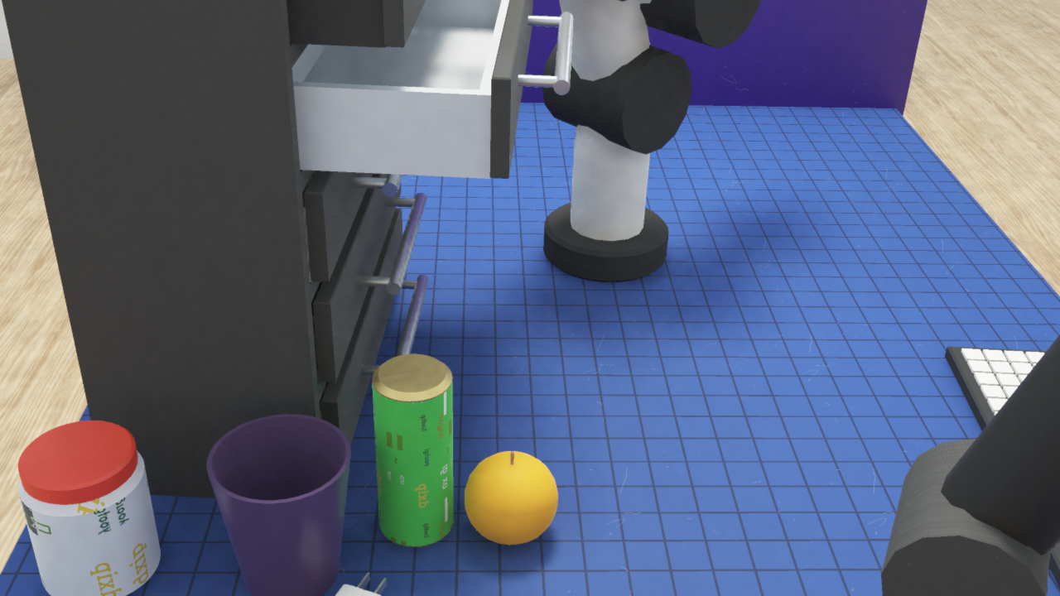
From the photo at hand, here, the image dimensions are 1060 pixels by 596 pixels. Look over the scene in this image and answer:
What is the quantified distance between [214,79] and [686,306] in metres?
0.561

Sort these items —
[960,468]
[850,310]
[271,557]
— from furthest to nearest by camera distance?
[850,310]
[271,557]
[960,468]

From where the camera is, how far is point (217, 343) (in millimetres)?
755

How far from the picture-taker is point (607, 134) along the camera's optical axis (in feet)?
3.459

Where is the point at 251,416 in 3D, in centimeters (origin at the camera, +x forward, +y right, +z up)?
(78.6, -19.6, -8.4)

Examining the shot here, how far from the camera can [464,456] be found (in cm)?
87.7

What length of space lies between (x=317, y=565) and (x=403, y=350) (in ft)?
0.748

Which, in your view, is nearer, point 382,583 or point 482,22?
point 382,583

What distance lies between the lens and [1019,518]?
19.70 inches

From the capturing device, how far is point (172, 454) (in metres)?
0.807

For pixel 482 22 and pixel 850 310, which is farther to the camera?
pixel 850 310

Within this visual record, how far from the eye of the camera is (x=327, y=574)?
74.0 centimetres

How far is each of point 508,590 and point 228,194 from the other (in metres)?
0.320

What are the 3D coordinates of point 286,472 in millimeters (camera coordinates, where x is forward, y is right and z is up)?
(765, -167, -119)

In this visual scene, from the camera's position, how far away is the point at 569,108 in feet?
3.510

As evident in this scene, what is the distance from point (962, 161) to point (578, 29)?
2406 millimetres

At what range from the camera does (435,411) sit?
730 mm
